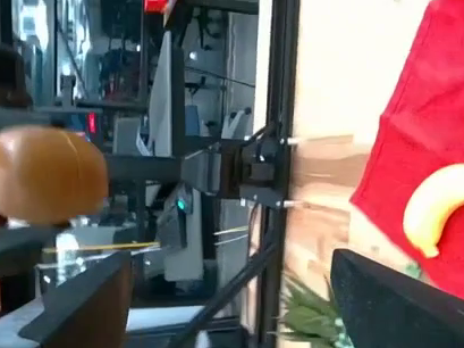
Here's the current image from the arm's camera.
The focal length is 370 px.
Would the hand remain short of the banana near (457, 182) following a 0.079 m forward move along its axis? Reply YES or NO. YES
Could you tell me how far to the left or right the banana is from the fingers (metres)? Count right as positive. +0.201
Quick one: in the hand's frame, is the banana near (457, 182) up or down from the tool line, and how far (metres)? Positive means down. +0.035
